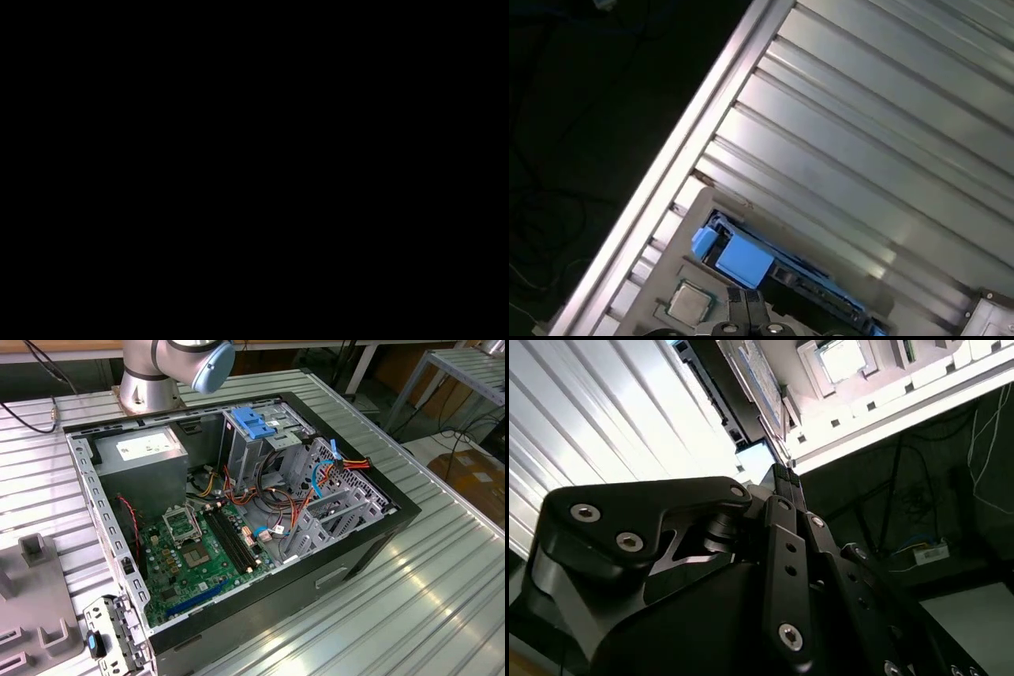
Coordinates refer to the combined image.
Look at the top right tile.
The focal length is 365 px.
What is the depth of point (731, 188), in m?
0.359
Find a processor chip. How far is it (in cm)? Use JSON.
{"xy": [688, 304], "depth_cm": 33.3}
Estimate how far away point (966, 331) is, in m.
0.342
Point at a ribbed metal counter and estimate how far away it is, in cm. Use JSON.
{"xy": [867, 106], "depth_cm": 36.3}
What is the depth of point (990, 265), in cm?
35.6
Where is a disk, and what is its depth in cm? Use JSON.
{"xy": [738, 258], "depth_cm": 19.9}
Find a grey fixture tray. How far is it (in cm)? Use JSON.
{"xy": [656, 271], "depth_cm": 34.6}
